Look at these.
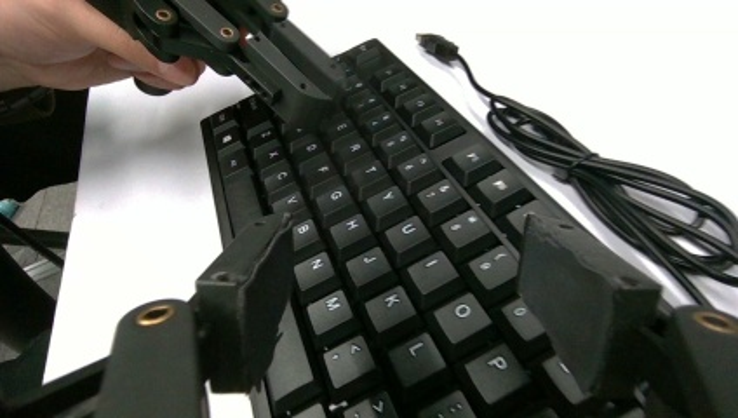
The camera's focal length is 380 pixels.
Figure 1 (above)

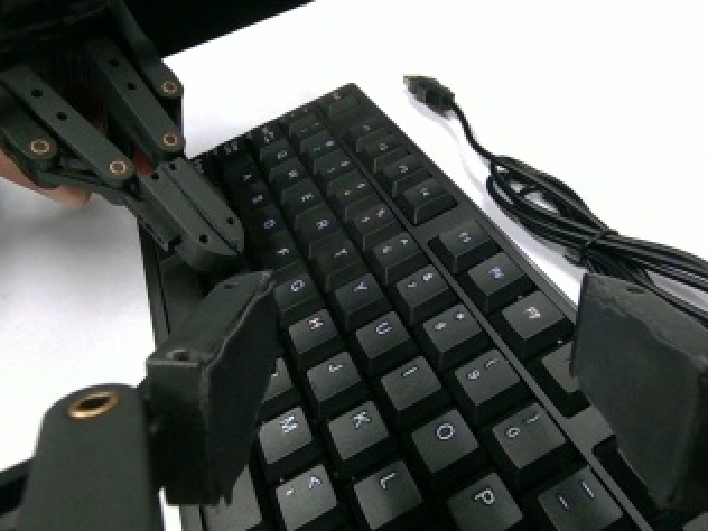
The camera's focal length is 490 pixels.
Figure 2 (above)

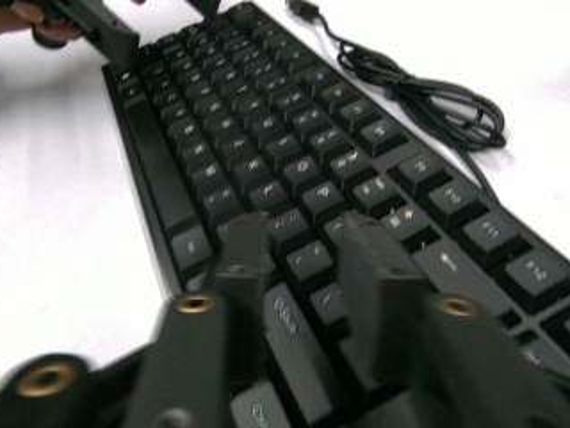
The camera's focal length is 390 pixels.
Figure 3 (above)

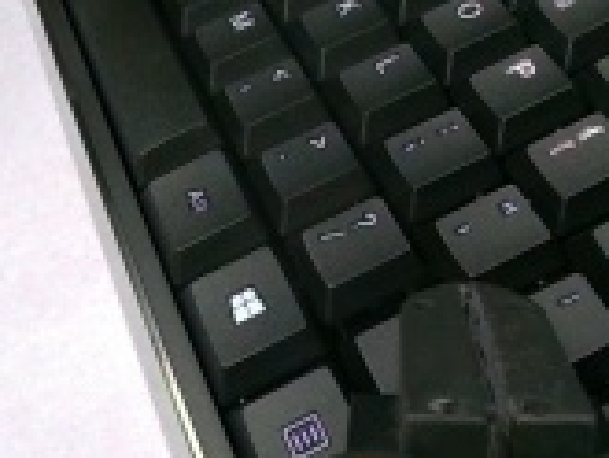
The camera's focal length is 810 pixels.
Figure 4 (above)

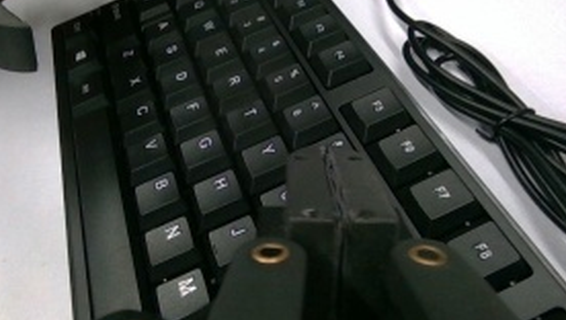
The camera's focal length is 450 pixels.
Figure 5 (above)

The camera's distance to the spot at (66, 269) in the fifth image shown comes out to 16.0 cm.
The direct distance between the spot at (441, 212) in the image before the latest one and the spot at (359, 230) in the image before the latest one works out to 1.4 cm.
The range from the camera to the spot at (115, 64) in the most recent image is 19.4 cm.
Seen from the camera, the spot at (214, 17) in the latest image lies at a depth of 19.8 cm.
